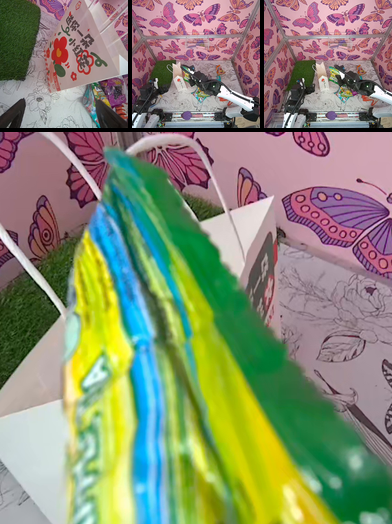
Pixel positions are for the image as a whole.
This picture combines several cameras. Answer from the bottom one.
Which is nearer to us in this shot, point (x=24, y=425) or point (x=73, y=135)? That would be point (x=24, y=425).
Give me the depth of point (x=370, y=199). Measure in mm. 621 millimetres, roughly.
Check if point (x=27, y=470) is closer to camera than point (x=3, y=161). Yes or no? Yes.
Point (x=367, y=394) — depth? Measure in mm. Looks like 524 millimetres.
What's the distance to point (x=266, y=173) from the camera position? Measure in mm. 709 millimetres.
